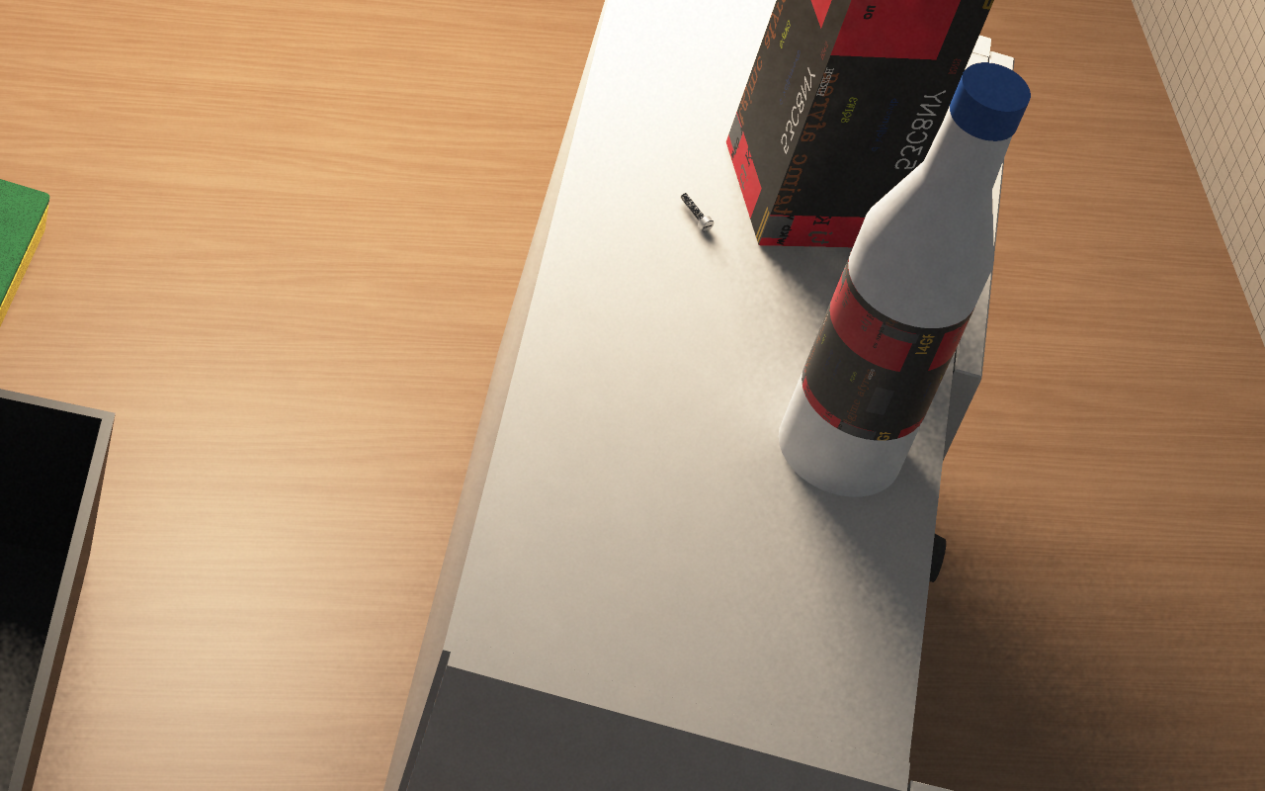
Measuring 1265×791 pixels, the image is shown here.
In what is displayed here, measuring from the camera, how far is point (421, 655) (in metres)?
1.688

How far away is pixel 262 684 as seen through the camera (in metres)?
1.711

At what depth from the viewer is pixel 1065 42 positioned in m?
2.270

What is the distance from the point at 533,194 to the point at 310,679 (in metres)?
0.433

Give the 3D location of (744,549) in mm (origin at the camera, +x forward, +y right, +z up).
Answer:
(1415, 51, -69)

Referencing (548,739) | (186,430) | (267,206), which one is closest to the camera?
(548,739)

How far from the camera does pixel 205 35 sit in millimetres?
2054

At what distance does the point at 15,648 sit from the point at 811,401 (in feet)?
1.655

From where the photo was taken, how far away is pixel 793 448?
1.450 m

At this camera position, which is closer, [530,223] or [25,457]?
[25,457]

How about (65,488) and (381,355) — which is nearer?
(65,488)

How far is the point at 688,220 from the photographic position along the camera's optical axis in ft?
5.094

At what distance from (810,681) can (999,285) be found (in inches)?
29.50

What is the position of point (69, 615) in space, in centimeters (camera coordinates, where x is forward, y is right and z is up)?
(162.8, -29.2, -11.4)

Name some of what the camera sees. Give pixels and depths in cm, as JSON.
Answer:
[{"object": "bolt", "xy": [703, 219], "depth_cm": 154.6}]

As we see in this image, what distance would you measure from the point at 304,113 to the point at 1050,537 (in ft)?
1.803

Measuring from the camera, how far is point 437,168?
6.630ft

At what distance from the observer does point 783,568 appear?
1.412 m
